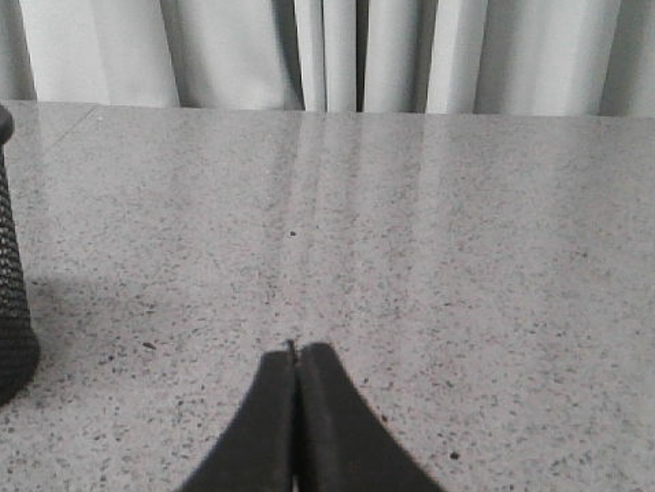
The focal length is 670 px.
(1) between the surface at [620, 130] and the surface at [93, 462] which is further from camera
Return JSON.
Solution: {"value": "surface at [620, 130]"}
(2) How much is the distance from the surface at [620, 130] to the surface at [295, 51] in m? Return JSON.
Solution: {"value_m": 0.288}
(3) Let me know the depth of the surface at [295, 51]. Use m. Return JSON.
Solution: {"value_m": 0.612}
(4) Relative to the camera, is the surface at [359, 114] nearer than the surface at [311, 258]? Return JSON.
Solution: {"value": false}
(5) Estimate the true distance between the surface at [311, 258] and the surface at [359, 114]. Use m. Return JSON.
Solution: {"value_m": 0.271}
